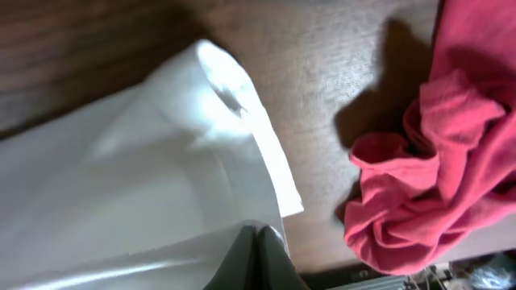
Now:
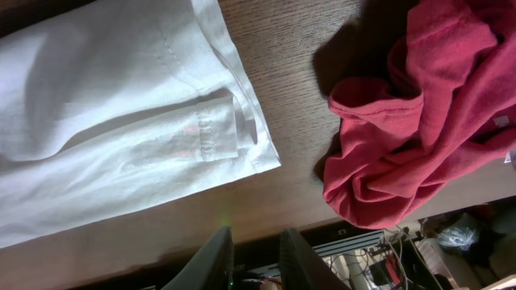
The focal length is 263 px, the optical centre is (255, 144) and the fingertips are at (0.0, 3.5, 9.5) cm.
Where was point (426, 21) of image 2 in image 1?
[436, 95]
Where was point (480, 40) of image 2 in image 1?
[488, 112]
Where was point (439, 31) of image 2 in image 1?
[448, 104]
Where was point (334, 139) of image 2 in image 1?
[354, 186]
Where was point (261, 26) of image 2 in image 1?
[289, 94]
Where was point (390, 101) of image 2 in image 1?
[408, 160]
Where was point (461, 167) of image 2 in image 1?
[484, 217]
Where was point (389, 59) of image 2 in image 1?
[404, 119]
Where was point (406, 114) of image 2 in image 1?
[424, 171]
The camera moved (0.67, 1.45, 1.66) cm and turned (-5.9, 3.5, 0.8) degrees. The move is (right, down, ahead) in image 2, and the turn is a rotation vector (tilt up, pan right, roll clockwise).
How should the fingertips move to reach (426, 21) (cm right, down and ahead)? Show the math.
Match in image 1: (436, 95)
Lens distortion: small
Corrected for the turn = (436, 95) rotated by (5.9, -3.5, -0.8) degrees = (416, 66)
Parallax in y = 66 - 21 = 45 px
Pixels from centre = 66 - 144 = -78 px
Depth = (focal length * move down - pixels from centre * move ahead) / parallax = (263 * 1.45 - (-78) * 1.66) / 45 = (381.35 - (-129.48)) / 45 = 510.83 / 45 = 11.4 cm
Right of the camera = (x - centre x) * depth / focal length = (426 - 255) * 11.4 / 263 = 7.4 cm
Down from the camera = (y - centre y) * depth / focal length = (21 - 144) * 11.4 / 263 = -5.3 cm
Offset = (right, down, depth) - fingertips = (7.4, -5.3, 11.4) - (0.0, 3.5, 9.5) = (7.4, -8.8, 1.9) cm
Between the fingers? no
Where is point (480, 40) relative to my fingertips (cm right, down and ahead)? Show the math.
Match in image 1: (488, 112)
Lens distortion: small
Corrected for the turn = (488, 112) rotated by (5.9, -3.5, -0.8) degrees = (464, 83)
Parallax in y = 83 - 40 = 43 px
Pixels from centre = 83 - 144 = -61 px
Depth = (focal length * move down - pixels from centre * move ahead) / parallax = (263 * 1.45 - (-61) * 1.66) / 43 = (381.35 - (-101.26)) / 43 = 482.61 / 43 = 11.2 cm
Right of the camera = (x - centre x) * depth / focal length = (480 - 255) * 11.2 / 263 = 9.6 cm
Down from the camera = (y - centre y) * depth / focal length = (40 - 144) * 11.2 / 263 = -4.4 cm
Offset = (right, down, depth) - fingertips = (9.6, -4.4, 11.2) - (0.0, 3.5, 9.5) = (9.6, -7.9, 1.7) cm
Between the fingers? no
